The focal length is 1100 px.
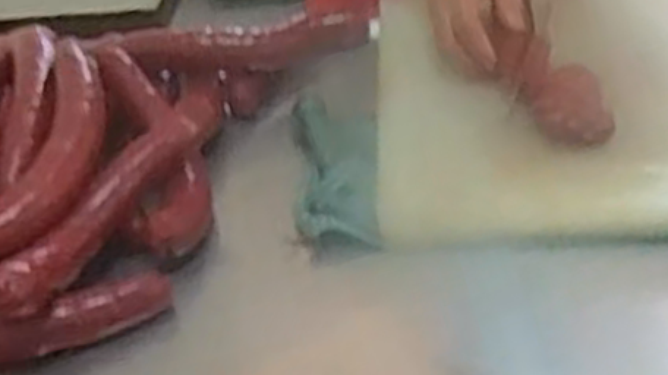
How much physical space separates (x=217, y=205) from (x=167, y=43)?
0.183 m

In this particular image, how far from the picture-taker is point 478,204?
2.752ft

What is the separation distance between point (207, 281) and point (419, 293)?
16.3 centimetres

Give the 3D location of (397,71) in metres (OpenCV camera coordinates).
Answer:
(0.058, -0.106, 1.001)

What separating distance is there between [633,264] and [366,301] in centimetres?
19.2

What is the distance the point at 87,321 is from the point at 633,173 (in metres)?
0.420

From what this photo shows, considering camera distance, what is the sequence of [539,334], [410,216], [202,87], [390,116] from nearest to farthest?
[539,334] → [410,216] → [390,116] → [202,87]

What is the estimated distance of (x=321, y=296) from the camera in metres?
0.804

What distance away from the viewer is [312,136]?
93.9 centimetres

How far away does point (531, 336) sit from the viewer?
2.480 feet

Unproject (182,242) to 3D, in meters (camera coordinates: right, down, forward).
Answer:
(-0.114, 0.041, 0.825)

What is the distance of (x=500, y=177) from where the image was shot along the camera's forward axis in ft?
2.808

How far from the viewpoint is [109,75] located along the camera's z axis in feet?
3.103

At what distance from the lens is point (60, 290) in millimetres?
766

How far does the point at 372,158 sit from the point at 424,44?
187 mm

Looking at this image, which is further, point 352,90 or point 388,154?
point 352,90

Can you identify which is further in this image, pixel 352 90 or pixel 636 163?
pixel 352 90

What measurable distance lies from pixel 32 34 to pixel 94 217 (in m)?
0.263

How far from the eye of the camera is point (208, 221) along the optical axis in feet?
2.811

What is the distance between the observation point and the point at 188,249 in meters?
0.829

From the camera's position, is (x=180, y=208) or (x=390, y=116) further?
(x=390, y=116)

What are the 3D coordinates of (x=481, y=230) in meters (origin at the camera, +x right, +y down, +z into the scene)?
(0.110, 0.032, 0.819)

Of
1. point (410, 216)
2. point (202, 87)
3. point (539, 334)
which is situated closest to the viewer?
point (539, 334)
